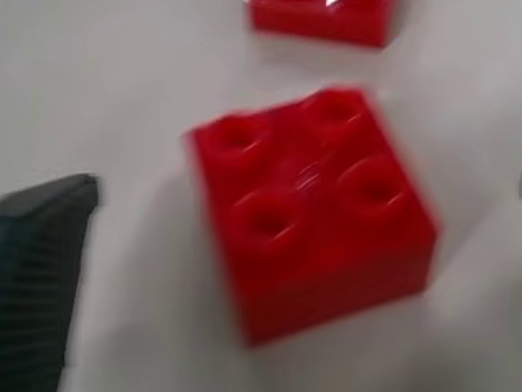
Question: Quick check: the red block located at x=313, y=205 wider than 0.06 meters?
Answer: No

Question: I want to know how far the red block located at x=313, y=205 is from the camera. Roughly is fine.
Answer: 0.10 meters

